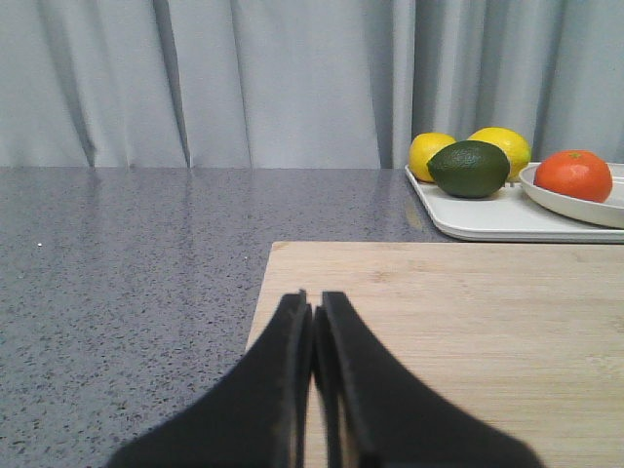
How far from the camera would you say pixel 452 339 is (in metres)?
0.262

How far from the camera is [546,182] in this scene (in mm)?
493

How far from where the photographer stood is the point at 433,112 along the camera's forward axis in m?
0.703

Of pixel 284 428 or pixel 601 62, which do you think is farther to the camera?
pixel 601 62

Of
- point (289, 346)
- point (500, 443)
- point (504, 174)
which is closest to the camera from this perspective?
point (500, 443)

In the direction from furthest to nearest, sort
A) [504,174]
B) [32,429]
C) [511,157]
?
1. [511,157]
2. [504,174]
3. [32,429]

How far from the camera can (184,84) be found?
0.651 metres

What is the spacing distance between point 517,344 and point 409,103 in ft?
1.545

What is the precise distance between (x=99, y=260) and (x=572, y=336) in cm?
34.8

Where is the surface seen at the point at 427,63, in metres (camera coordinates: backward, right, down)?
(-0.682, 0.163, -0.211)

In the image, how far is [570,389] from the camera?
0.748ft

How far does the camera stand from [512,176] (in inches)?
23.75

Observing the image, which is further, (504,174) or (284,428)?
(504,174)

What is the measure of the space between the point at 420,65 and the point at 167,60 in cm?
35.3

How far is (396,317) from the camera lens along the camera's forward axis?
28.2 centimetres

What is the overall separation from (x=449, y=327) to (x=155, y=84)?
1.764ft

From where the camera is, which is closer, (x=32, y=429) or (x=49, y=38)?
(x=32, y=429)

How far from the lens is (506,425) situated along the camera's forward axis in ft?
0.676

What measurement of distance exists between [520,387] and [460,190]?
1.093 ft

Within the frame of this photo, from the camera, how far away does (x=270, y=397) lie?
0.072 meters

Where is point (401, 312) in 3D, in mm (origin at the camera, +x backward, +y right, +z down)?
(-287, 53, 60)

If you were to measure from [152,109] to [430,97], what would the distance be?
395mm

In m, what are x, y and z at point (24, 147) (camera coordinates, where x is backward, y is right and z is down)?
(-0.690, -0.412, -0.093)
